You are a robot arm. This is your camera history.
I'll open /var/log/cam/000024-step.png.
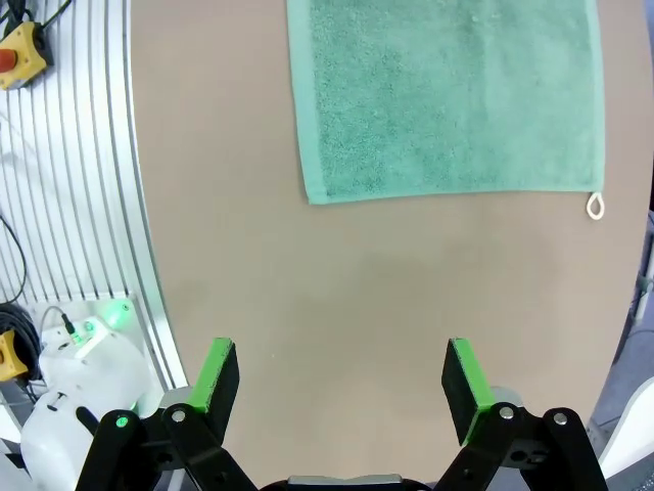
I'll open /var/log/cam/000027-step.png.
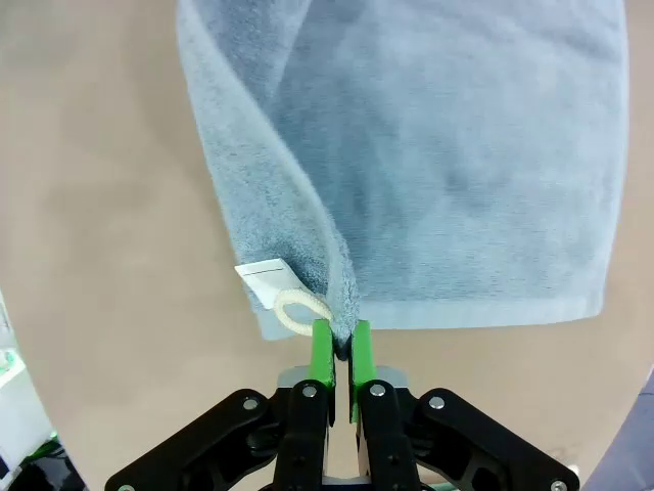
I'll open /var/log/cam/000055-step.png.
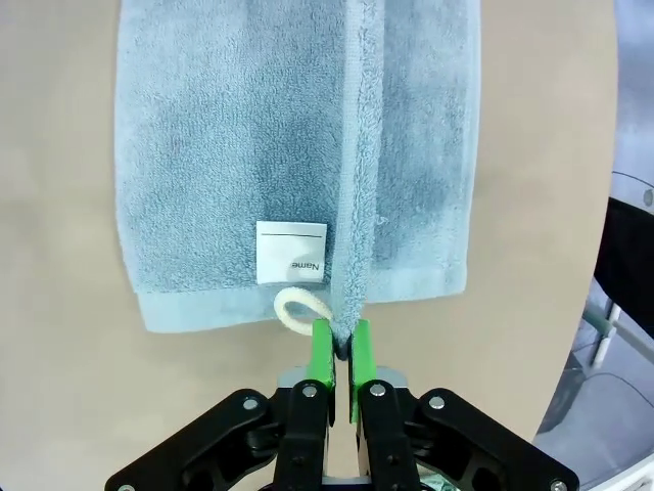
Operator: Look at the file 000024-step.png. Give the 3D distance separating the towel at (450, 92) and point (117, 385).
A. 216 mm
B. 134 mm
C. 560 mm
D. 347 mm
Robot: C
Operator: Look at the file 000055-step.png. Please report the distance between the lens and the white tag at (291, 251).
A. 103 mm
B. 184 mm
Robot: B
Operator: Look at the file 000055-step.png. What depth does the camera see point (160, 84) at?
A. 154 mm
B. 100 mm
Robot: A
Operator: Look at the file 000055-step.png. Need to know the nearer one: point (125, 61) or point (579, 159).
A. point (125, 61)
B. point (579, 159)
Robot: A
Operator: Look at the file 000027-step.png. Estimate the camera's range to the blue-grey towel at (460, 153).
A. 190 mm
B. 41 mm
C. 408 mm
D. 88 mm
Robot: A
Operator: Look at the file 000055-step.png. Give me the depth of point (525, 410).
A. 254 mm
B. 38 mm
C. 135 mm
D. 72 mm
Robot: A
